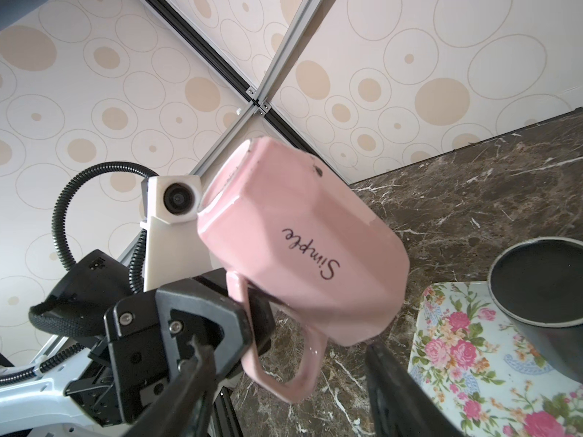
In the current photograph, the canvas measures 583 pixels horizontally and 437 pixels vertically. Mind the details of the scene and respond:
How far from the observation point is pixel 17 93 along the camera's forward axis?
1.895 feet

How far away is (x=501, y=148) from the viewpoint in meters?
0.442

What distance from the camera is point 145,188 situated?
172 mm

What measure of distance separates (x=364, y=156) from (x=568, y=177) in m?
0.479

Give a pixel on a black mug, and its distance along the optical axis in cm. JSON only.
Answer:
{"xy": [556, 306], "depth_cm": 18.5}

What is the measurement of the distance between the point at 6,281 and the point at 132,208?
0.933 feet

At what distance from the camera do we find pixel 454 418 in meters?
0.268

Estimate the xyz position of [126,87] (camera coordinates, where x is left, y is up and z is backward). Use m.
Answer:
(0.455, 0.339, -0.673)

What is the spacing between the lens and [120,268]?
22.5 cm

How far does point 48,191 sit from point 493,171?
953mm

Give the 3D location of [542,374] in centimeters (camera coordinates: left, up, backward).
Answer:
(-24.4, -14.2, -23.6)

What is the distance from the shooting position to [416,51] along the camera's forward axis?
18.40 inches

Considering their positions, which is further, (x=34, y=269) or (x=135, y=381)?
(x=34, y=269)

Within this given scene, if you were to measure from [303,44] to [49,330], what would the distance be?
643 mm

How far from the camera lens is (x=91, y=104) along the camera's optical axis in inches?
25.07

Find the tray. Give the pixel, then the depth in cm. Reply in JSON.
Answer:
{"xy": [473, 359], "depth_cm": 28.6}

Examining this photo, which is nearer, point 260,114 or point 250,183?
point 250,183

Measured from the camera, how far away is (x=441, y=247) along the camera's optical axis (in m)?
0.417

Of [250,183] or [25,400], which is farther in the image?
[25,400]
